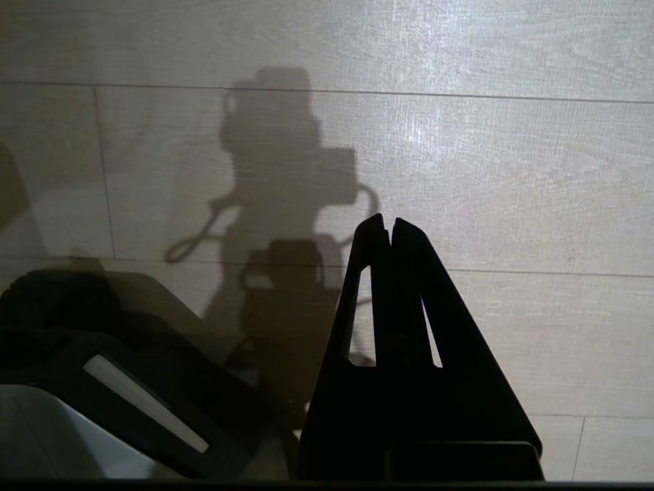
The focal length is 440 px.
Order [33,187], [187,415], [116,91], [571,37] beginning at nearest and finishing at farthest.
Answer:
[187,415], [571,37], [116,91], [33,187]

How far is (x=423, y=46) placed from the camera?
454mm

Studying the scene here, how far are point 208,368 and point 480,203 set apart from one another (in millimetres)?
393

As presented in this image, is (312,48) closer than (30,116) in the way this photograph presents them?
Yes

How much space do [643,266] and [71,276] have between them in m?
0.684

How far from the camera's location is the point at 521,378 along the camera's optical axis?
0.546 m

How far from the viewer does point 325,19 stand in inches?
17.93

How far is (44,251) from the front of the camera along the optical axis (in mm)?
546

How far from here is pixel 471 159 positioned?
481mm

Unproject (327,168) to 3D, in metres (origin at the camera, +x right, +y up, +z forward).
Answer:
(0.001, 0.086, 0.496)

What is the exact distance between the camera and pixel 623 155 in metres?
0.466

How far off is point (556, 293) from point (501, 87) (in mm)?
250

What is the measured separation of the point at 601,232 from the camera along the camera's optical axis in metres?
0.491

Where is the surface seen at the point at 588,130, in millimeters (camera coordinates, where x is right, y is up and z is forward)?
(286, 125, 462)

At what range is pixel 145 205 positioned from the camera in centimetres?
52.2

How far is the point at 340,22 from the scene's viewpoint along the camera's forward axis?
45.5 centimetres

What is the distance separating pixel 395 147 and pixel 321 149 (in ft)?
0.267

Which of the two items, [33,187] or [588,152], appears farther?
[33,187]

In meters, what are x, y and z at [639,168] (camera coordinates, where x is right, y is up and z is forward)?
(0.349, 0.087, 0.468)

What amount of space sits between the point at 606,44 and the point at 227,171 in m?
0.426

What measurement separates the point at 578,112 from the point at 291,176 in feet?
1.055

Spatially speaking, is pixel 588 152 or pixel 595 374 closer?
pixel 588 152

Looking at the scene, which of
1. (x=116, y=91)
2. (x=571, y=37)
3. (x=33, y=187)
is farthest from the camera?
(x=33, y=187)
